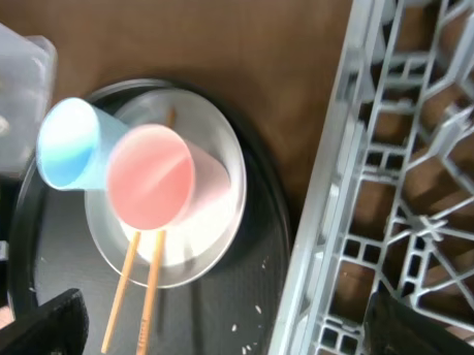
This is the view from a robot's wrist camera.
Question: If the picture were gradually cropped from its left side, which of the blue cup at pixel (81, 134) or the pink cup at pixel (167, 179) would survive longer?
Answer: The pink cup

Question: To line up the gripper with the pink cup at pixel (167, 179), which way, right or left, should the gripper be moved in the camera's view?
Answer: Left

Question: If the round black tray at pixel (57, 263) were pushed sideways toward the image's middle, would it go left or right?
Answer: Right

Question: If someone blew on the dishwasher rack at pixel (314, 333) from the side facing away from the middle of the photo, which way would it drift in the image, right or left?
Answer: Left

